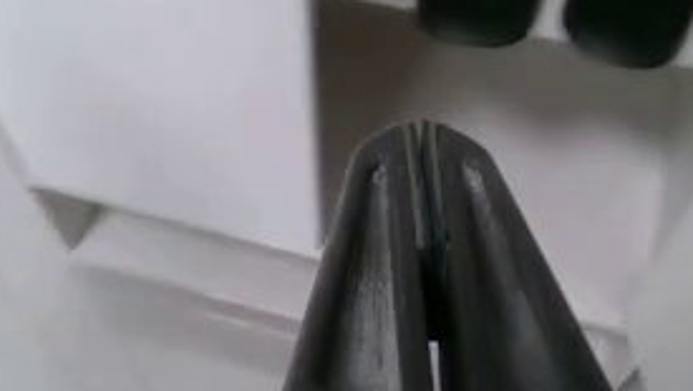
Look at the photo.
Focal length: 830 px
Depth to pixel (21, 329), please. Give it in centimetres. 86.3cm
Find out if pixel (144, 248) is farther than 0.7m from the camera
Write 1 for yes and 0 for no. 1
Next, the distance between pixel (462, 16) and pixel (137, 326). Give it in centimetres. 48.9cm
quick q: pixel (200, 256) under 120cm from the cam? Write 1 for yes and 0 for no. 1
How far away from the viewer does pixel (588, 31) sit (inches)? 21.4in
